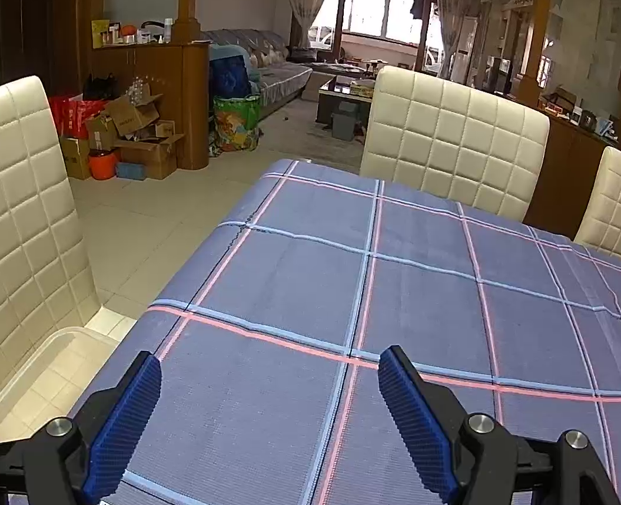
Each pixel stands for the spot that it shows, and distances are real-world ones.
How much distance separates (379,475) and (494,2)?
5431mm

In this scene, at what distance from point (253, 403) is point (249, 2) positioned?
5.252 m

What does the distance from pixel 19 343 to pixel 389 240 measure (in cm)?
62.4

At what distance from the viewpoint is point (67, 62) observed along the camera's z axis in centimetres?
185.3

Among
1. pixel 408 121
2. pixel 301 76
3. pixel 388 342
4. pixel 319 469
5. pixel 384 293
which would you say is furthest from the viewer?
pixel 301 76

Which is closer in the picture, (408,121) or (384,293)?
(384,293)

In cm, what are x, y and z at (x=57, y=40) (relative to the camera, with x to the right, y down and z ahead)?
(-174.6, -154.2, 177.5)

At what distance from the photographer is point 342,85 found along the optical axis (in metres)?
3.509

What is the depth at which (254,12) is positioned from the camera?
14.105 feet

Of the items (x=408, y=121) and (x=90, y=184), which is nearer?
(x=408, y=121)

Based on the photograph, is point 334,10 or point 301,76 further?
point 334,10

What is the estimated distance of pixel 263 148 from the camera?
2.759 m

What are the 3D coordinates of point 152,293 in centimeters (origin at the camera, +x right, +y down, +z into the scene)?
(-63.7, 16.8, 136.3)

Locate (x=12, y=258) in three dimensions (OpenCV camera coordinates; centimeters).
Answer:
(-46.1, 0.8, 42.2)

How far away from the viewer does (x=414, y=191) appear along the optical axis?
620mm

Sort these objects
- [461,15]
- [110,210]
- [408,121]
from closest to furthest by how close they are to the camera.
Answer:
1. [408,121]
2. [110,210]
3. [461,15]

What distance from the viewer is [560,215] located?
5.768 ft

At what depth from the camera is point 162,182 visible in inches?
82.80

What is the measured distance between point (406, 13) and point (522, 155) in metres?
5.621

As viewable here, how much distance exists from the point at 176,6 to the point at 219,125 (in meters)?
0.954

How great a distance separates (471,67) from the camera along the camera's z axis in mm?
4459

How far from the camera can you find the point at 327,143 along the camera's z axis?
119.66 inches

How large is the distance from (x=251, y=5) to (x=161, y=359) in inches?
206.86
